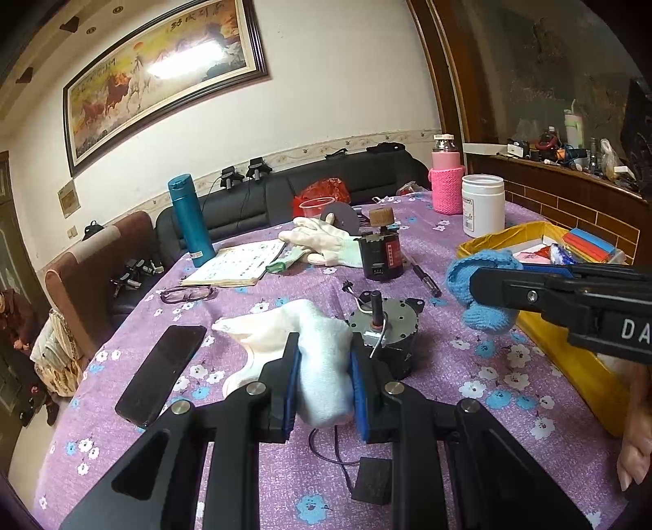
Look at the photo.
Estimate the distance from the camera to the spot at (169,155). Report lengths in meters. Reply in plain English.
Roughly 1.395 m.
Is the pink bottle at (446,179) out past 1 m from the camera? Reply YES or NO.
NO
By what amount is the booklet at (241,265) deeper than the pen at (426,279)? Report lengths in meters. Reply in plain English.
The booklet at (241,265) is farther by 0.178 m.
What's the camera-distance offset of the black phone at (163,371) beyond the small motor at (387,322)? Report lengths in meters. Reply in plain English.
Depth difference is 0.056 m.
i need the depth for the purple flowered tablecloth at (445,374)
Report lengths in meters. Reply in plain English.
Roughly 0.188 m from the viewpoint.
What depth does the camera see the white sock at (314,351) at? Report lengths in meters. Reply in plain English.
That's 0.094 m.
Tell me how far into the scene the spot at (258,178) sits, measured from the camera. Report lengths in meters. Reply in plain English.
The spot at (258,178) sits about 1.447 m away.
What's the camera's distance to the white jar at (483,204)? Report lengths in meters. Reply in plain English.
Roughly 0.353 m from the viewpoint.
